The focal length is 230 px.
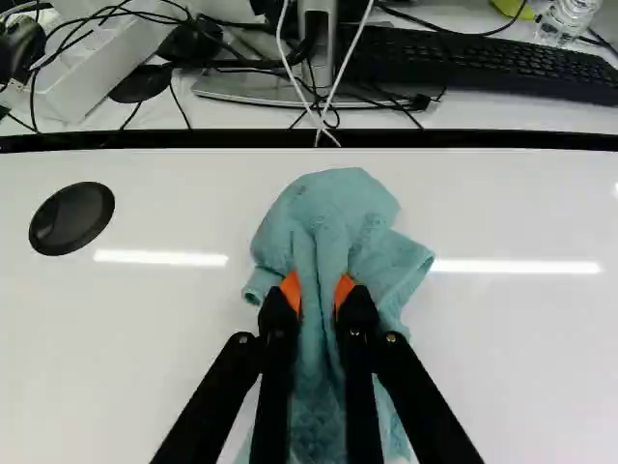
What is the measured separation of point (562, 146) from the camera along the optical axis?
0.294m

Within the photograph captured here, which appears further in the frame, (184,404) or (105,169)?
(105,169)

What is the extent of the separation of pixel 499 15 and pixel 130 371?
0.767 metres

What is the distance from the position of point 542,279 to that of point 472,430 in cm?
15.0

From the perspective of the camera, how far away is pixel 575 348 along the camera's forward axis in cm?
18.8

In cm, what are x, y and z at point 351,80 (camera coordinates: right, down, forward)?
(4.4, -21.2, 30.4)

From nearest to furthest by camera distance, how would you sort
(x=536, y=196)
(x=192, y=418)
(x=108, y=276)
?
(x=192, y=418), (x=108, y=276), (x=536, y=196)

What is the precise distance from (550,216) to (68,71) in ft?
1.914

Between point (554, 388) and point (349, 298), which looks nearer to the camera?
point (349, 298)

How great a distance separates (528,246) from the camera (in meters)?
0.228

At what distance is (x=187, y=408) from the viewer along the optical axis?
0.300 ft

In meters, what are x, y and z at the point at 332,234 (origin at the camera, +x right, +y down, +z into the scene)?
(0.010, -0.004, 0.153)

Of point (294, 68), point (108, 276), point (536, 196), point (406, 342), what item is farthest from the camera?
point (294, 68)

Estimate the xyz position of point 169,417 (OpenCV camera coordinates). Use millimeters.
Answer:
(-110, 131, 168)

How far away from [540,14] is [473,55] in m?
0.320

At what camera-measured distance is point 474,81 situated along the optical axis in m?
0.302

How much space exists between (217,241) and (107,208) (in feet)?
0.427

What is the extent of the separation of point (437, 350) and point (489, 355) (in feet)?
0.138

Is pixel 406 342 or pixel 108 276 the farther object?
pixel 108 276

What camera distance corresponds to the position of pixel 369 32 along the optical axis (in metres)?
0.327

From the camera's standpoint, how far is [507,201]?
0.250 meters

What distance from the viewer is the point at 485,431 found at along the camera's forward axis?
166 mm

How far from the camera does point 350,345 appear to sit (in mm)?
118
